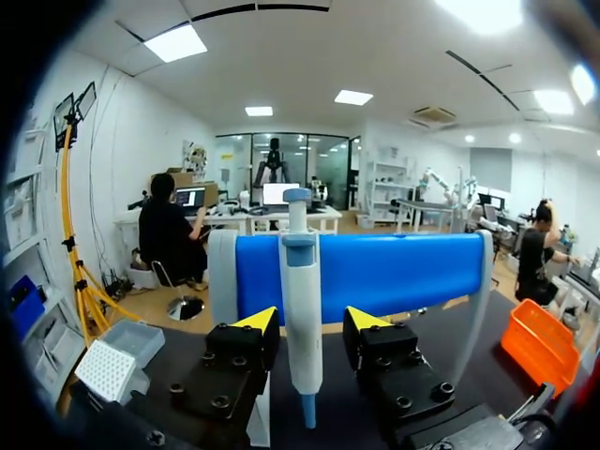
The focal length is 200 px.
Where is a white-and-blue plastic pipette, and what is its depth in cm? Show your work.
Position in the image: (302, 272)
Opposite edges: (284, 309), (321, 307)
Size in pixels = sqrt((321 - 284)**2 + (309 - 307)**2) = 37 px
Actual size ~ 2.2 cm
Distance = focal length * actual size / size in pixels = 200 * 2.2 / 37 = 11.9 cm
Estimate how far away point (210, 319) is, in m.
1.379
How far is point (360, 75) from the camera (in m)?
2.116
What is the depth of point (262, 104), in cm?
351.4
